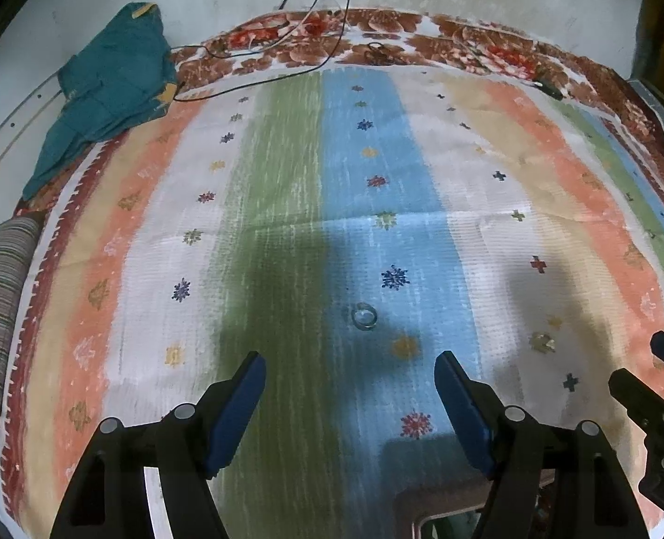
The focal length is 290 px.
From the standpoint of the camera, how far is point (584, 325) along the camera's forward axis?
0.184 meters

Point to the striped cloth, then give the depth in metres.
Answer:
[275, 238], 0.256 metres

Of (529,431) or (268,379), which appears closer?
(529,431)

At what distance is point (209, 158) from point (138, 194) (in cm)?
11.0

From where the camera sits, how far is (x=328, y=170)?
0.981 feet

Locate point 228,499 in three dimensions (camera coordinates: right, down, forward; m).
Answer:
(-0.075, 0.156, 0.141)

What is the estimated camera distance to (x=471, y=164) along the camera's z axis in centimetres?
29.0

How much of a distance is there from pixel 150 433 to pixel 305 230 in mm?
214

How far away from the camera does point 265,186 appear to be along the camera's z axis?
0.960ft

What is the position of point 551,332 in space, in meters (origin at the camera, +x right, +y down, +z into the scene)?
(0.187, 0.052, 0.187)

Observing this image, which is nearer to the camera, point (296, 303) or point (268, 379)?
point (268, 379)

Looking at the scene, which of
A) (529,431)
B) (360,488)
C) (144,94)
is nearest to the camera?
(529,431)

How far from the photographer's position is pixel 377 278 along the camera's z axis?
23.0 centimetres

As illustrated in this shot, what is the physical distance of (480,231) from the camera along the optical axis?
24.2 cm

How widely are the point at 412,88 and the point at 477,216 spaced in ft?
0.976

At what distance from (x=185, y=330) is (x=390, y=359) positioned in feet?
0.543

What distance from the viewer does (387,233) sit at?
25.1cm

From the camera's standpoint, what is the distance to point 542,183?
0.902ft
